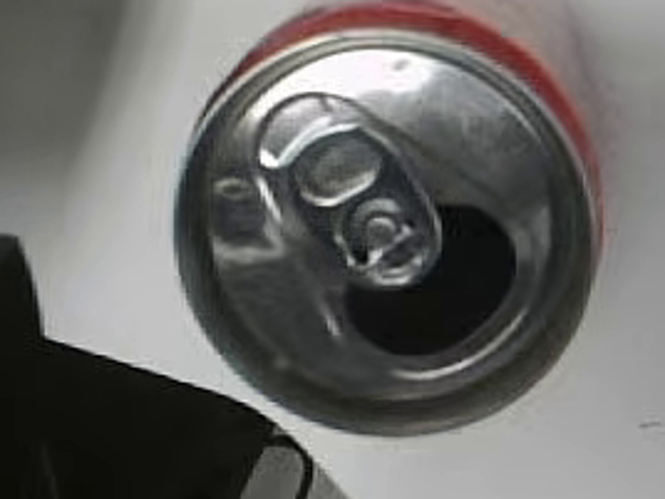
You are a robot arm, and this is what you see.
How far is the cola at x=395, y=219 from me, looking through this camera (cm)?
About 15.2 centimetres
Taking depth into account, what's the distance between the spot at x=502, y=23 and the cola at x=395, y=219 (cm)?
About 3.1 centimetres
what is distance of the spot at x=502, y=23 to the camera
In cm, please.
About 15.9 centimetres
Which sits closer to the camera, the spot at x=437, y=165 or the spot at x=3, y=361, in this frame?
The spot at x=3, y=361
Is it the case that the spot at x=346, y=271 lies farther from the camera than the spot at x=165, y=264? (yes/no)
No
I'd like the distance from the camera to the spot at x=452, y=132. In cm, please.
About 15.0 centimetres
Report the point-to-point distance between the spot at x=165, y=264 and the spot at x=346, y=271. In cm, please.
About 16.1 centimetres
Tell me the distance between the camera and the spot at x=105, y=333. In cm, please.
About 32.0 centimetres
